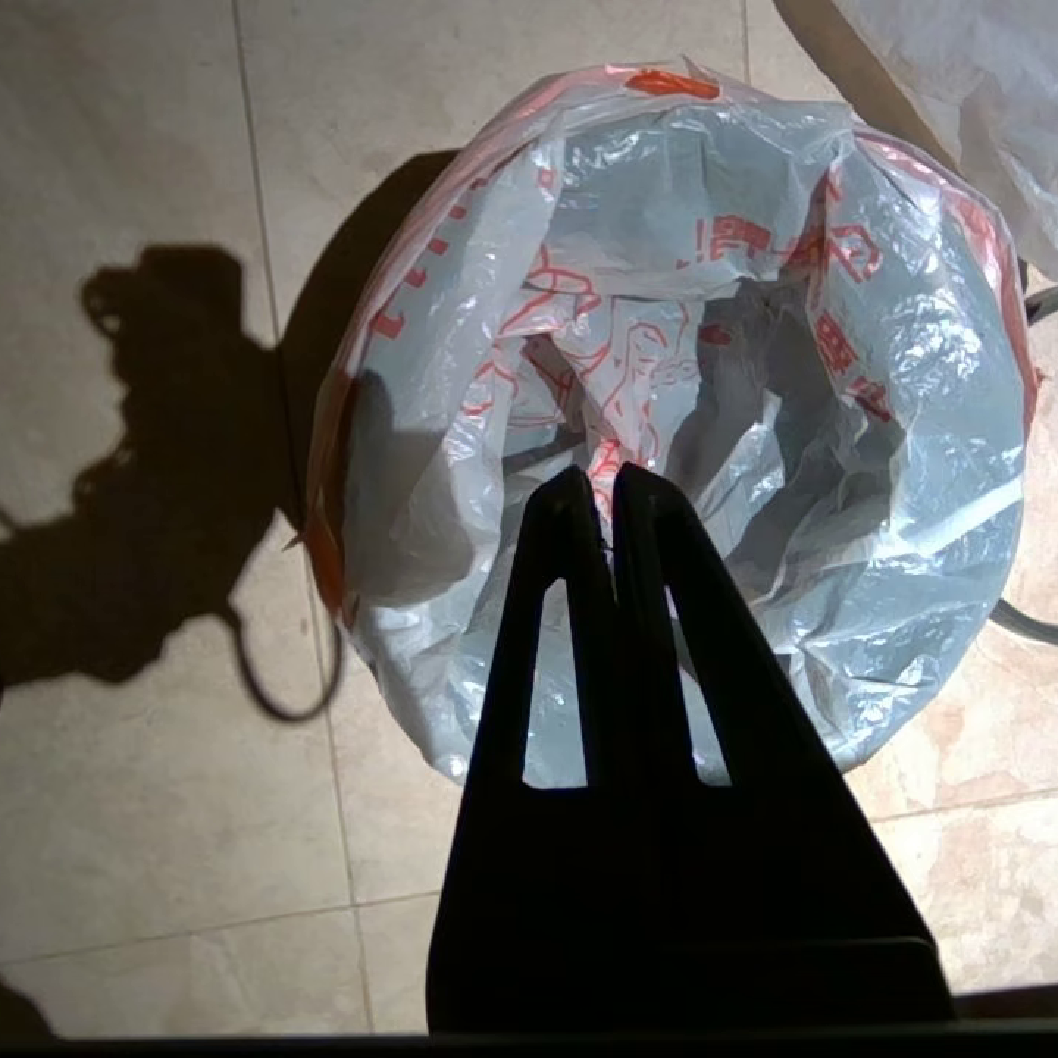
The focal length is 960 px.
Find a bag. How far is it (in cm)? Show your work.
Position in the image: (698, 291)
Edge pixels: (313, 429), (1028, 407)
Apparent size = √((1028 − 313)² + (429 − 407)²) = 715 px
True size ≈ 26.2 cm
Distance = focal length × true size / apparent size = 960 × 26.2 / 715 = 35.2 cm
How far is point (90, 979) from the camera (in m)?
0.623
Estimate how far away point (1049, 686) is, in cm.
68.2
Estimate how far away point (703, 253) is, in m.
0.368
